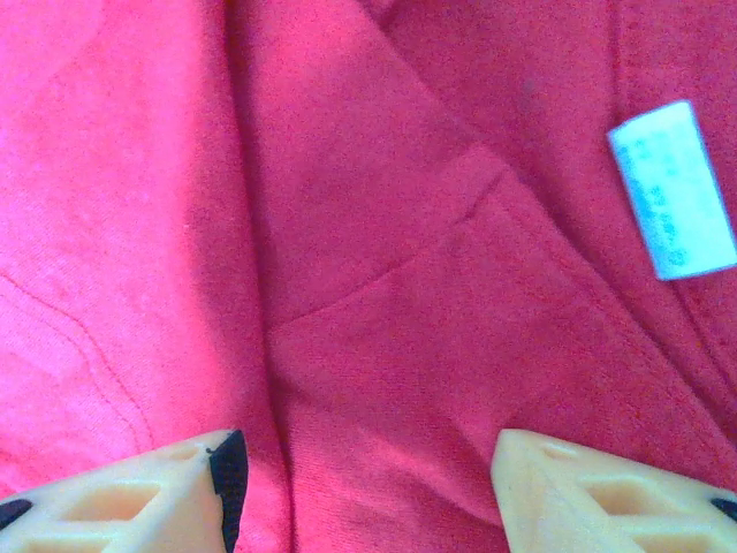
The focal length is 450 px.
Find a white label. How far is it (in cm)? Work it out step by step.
Position in the image: (659, 149)
Edge pixels: (647, 113), (700, 274)
Size in pixels = sqrt((700 - 647)^2 + (274 - 113)^2) = 169 px
True size: about 2.7 cm
Depth = focal length * true size / size in pixels = 450 * 2.7 / 169 = 7.2 cm
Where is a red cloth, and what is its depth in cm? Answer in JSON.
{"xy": [328, 227], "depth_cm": 9.2}
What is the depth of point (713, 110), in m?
0.071
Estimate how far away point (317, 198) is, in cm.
9.2
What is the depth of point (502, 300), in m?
0.086
